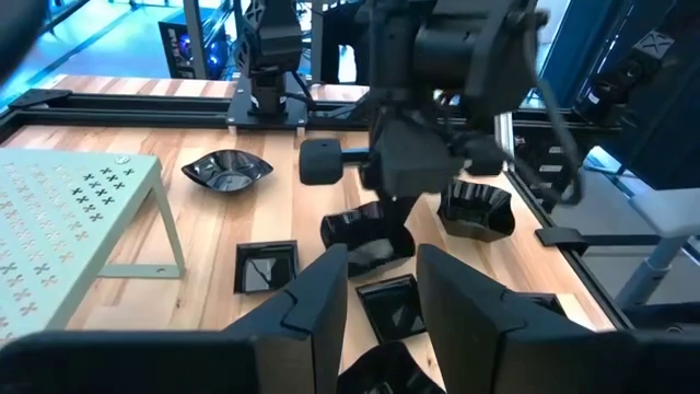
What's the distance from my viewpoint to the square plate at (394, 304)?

about 33.8 centimeters

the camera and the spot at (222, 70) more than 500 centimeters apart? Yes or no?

no

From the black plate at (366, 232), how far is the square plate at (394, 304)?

about 7.5 centimeters

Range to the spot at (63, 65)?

about 266.6 centimeters

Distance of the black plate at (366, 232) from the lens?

about 35.8 centimeters

